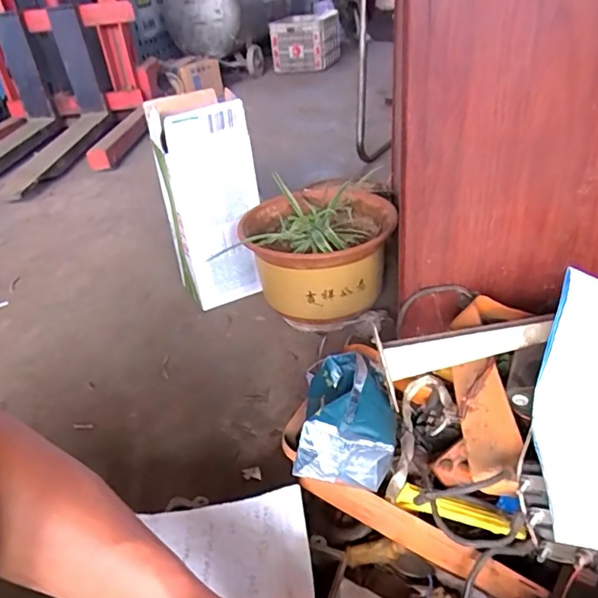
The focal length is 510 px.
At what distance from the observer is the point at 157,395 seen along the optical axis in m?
0.865

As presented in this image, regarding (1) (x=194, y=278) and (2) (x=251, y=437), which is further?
(1) (x=194, y=278)

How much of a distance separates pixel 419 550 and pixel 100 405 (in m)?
0.554

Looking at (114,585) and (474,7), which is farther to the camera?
(474,7)

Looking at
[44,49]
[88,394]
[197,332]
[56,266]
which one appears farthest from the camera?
[44,49]

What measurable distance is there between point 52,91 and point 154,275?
5.825 ft

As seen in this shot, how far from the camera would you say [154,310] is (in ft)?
3.562

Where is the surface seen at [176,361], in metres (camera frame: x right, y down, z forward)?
(-0.222, 0.114, 0.934)

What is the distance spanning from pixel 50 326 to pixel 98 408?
0.318 metres

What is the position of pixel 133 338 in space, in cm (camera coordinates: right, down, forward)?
(-32.7, 7.9, 101.3)

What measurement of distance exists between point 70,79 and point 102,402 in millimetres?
2067

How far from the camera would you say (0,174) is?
6.401ft

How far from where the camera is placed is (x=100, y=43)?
2.460 m

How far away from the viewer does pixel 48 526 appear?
0.363 m

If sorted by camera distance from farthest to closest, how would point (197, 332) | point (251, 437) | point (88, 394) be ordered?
1. point (197, 332)
2. point (88, 394)
3. point (251, 437)

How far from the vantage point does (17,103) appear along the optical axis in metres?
2.418

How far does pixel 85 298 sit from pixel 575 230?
3.198 feet

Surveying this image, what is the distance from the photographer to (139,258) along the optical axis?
4.196 feet

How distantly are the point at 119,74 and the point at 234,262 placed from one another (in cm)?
191.3

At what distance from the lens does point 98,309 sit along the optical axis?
1111mm

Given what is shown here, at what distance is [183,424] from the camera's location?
79.5 centimetres

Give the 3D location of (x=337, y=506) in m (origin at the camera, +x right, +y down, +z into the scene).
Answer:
(0.042, 0.229, 0.567)

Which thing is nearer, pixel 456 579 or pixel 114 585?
pixel 114 585
